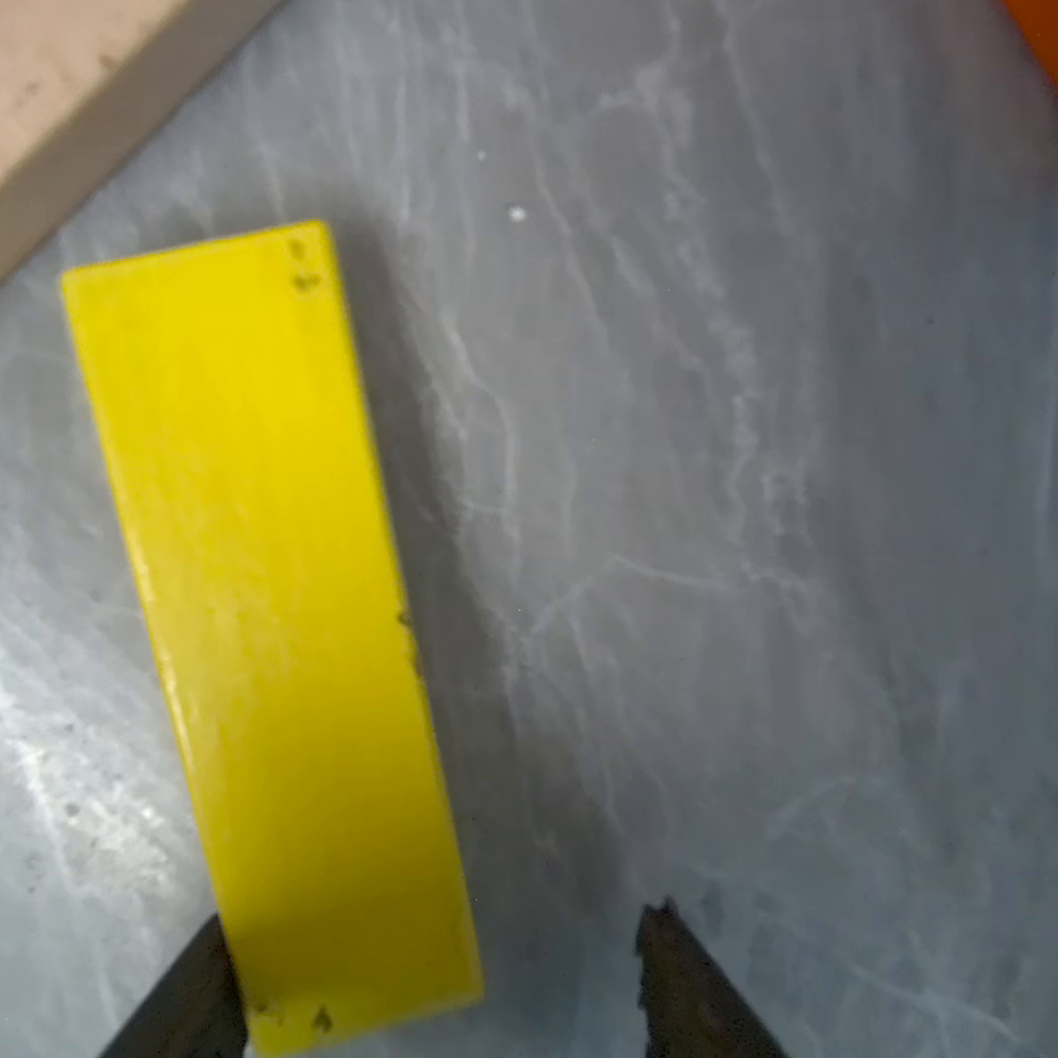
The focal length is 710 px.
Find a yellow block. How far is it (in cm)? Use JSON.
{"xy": [211, 330], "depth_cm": 8.0}
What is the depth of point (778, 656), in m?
0.106
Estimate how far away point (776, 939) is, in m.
0.111
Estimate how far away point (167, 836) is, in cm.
10.0
